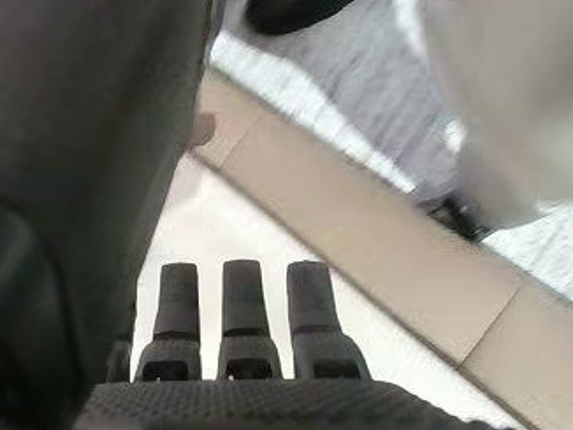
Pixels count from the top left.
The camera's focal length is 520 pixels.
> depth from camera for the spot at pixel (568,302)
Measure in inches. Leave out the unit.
24.7
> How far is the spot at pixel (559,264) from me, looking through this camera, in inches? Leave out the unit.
24.8
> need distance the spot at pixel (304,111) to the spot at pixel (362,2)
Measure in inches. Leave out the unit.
5.4
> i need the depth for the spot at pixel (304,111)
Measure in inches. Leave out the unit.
26.6
